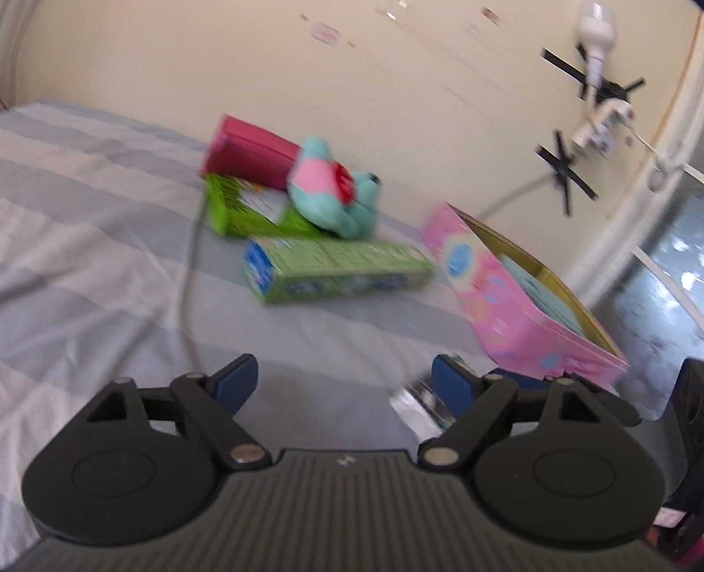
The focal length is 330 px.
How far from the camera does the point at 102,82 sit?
1.009ft

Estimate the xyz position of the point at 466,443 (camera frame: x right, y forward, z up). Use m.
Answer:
(0.027, 0.062, -0.035)

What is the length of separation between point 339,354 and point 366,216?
0.14m

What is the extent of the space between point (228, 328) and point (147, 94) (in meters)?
0.40

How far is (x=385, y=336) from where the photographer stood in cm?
25.2

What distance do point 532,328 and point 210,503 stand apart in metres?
0.31

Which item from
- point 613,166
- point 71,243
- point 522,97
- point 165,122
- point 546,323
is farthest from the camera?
point 613,166

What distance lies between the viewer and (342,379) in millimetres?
196

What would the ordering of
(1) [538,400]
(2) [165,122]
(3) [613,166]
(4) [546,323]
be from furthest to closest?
(3) [613,166] > (2) [165,122] > (4) [546,323] > (1) [538,400]

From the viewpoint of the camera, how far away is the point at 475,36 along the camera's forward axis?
1.165 feet

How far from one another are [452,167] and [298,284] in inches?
15.40

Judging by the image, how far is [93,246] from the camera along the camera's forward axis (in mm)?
167

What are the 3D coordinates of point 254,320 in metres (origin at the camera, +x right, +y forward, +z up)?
(-0.056, 0.198, -0.022)

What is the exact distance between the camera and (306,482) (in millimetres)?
52

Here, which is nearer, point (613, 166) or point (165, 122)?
point (165, 122)

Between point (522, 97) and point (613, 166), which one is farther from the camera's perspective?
point (613, 166)

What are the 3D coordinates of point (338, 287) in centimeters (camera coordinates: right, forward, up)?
(-0.5, 25.0, -0.2)

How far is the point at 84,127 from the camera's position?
26.9cm

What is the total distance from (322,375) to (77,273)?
16.2 cm

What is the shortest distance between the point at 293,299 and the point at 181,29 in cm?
40.1

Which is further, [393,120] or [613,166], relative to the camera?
[613,166]

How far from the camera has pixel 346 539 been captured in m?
0.04

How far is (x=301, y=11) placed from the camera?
31.6cm
